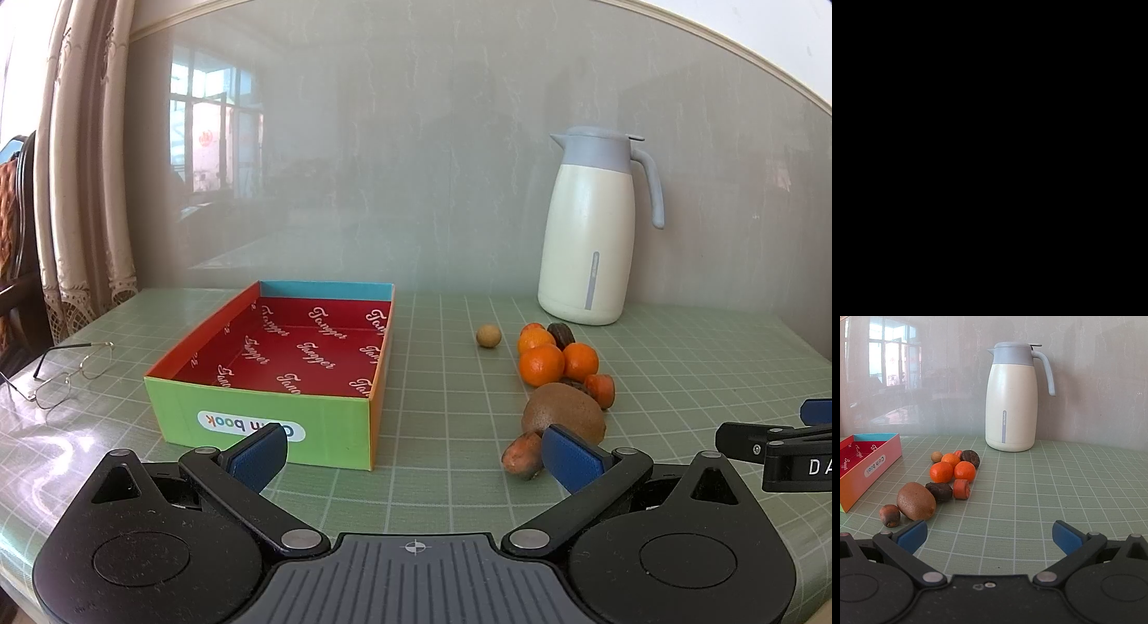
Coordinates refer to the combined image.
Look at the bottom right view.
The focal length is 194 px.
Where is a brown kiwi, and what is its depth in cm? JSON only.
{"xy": [916, 501], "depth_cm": 23.7}
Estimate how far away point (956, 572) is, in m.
0.188
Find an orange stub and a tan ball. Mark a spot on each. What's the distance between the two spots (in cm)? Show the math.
Orange stub: pixel (961, 489), depth ≈ 28.8 cm
Tan ball: pixel (936, 456), depth ≈ 40.3 cm
Difference in the image plane ≈ 9.5 cm
Depth difference = 40.3 − 28.8 = 11.5 cm
Distance = √(difference in the image plane² + depth difference²) = √(9.5² + 11.5²) = 14.9 cm
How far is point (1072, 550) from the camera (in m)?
0.099
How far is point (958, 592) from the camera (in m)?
0.050
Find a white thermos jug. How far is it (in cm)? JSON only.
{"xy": [1010, 401], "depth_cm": 40.4}
